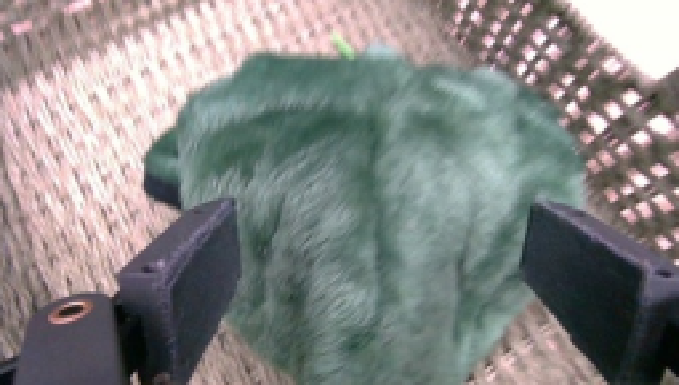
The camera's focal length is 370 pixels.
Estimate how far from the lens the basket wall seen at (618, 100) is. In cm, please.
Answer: About 14.4 centimetres.
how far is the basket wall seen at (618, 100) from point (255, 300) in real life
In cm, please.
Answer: About 16.5 centimetres.
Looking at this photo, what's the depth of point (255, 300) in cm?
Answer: About 14.9 centimetres.
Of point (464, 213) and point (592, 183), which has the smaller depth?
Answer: Point (464, 213).
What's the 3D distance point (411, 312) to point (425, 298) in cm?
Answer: About 0.7 centimetres.
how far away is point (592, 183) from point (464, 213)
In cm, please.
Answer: About 8.4 centimetres.
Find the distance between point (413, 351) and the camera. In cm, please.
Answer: About 13.8 centimetres.
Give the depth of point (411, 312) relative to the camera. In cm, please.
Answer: About 13.7 centimetres.
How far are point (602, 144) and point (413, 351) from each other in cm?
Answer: About 12.3 centimetres.
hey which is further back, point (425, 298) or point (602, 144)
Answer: Point (602, 144).
